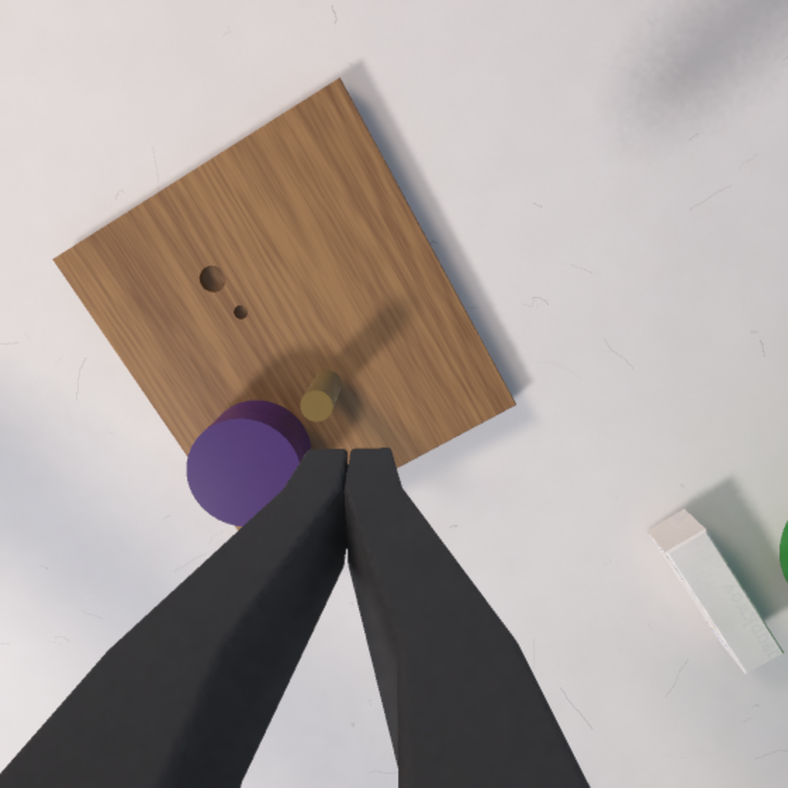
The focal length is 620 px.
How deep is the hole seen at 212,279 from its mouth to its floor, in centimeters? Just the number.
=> 0.4
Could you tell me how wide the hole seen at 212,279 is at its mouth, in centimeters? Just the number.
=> 1.0
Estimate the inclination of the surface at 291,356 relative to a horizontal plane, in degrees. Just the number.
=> 0
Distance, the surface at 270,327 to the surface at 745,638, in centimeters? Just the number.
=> 22.8
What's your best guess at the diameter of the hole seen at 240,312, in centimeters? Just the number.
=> 0.5
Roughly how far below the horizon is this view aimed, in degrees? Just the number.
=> 76
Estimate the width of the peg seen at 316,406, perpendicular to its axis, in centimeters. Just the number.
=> 1.1
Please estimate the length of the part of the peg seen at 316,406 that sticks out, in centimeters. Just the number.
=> 3.3
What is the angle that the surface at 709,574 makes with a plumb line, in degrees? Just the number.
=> 90
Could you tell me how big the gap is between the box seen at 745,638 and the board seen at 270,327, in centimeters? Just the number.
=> 8.3
